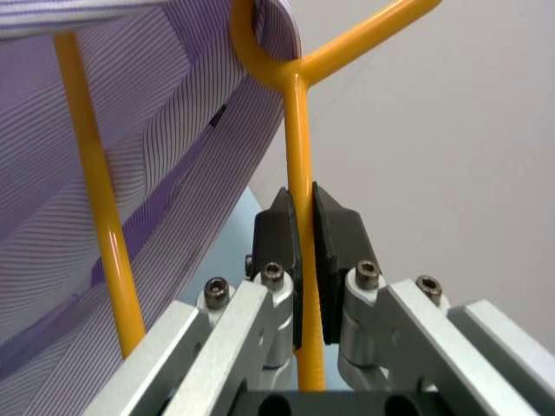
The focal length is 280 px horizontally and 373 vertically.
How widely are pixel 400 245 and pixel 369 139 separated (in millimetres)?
166

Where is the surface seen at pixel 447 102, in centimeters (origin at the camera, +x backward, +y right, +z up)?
(-51.9, 31.9, 15.0)

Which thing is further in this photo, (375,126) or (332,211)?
(375,126)

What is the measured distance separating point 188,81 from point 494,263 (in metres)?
0.565

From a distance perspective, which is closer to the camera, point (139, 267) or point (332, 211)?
point (332, 211)

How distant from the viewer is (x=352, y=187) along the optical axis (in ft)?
1.868

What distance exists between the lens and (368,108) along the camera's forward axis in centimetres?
56.4

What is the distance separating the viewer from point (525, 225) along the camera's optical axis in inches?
18.81

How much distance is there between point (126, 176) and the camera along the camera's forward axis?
150 mm

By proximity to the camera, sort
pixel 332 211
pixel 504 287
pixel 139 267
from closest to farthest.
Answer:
pixel 332 211 → pixel 139 267 → pixel 504 287

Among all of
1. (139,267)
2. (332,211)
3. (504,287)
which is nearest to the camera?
(332,211)

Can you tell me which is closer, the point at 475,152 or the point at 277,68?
the point at 277,68

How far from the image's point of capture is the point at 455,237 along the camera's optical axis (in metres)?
0.511

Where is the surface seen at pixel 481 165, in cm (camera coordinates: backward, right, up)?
(-50.0, 37.1, 6.0)

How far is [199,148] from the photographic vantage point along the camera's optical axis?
0.544 ft

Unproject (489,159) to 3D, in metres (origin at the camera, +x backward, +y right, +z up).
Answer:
(-0.496, 0.382, 0.068)

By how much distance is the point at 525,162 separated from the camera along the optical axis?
0.479 m

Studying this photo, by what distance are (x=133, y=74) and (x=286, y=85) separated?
0.081 metres

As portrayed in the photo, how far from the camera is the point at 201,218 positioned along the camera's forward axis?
0.170 meters

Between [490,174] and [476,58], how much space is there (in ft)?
0.524

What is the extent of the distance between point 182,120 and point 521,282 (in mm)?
598

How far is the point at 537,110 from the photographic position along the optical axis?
1.562 ft

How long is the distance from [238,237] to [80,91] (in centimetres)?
41.7
